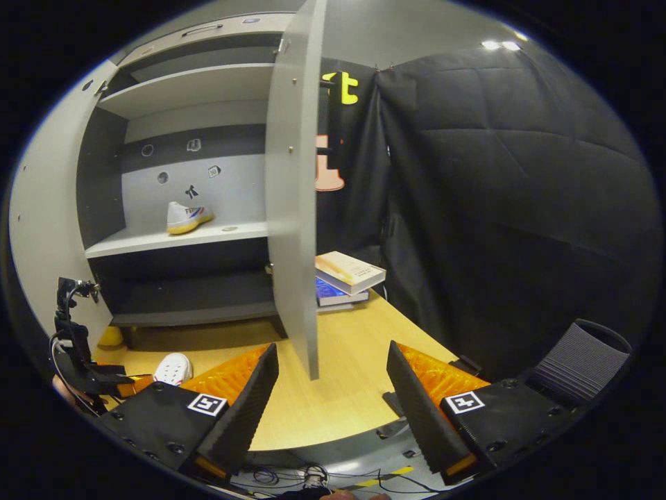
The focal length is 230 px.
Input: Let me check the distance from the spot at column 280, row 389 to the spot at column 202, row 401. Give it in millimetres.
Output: Estimated: 411 mm.
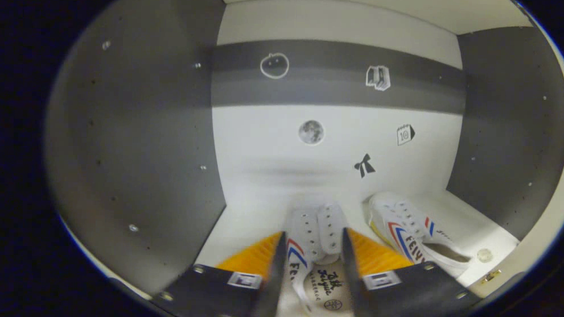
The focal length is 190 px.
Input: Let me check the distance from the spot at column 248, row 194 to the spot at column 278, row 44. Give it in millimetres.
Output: Estimated: 295 mm.
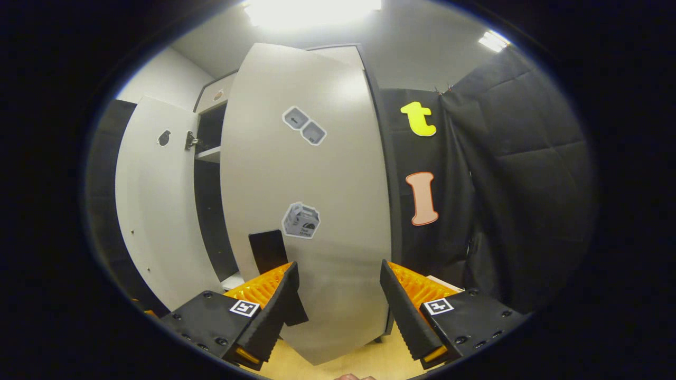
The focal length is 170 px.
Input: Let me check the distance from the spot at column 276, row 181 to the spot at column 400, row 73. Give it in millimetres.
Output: Estimated: 1273 mm.
